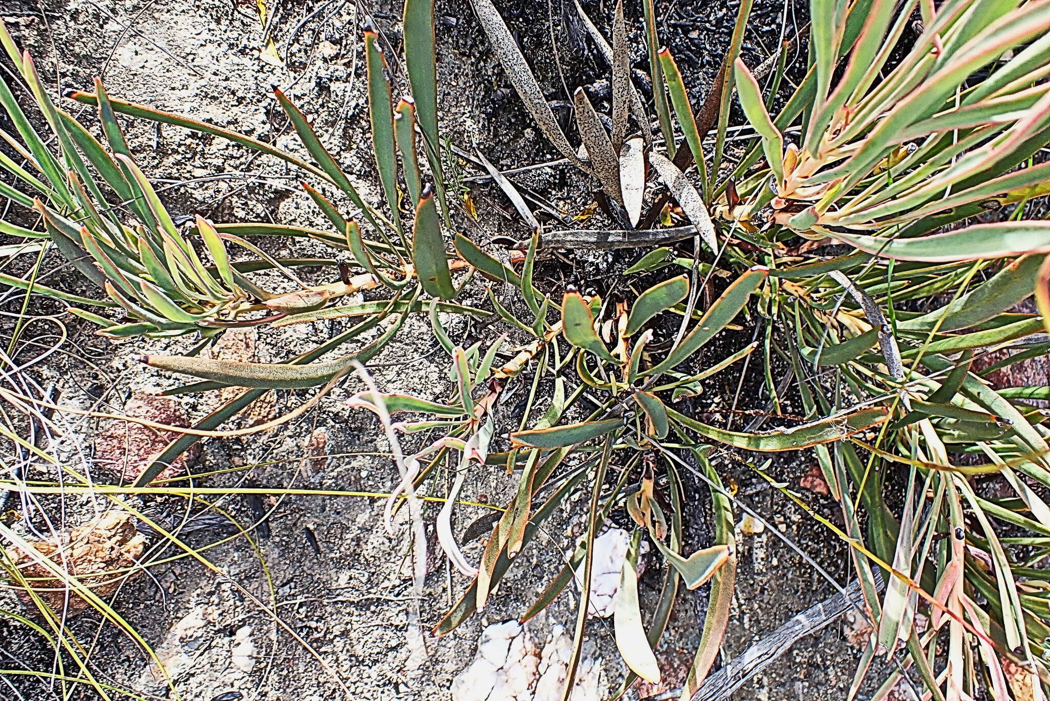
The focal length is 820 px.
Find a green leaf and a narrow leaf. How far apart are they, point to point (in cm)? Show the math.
Green leaf: pixel (273, 371), depth ≈ 38.1 cm
Narrow leaf: pixel (715, 318), depth ≈ 40.8 cm
Offset across the image ≈ 21.4 cm
Depth offset = 40.8 - 38.1 = 2.7 cm
Total distance = √(offset across the image² + depth offset²) = √(21.4² + 2.7²) = 21.6 cm
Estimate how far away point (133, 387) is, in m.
0.573
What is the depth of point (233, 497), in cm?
59.8
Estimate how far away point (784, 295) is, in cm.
53.9
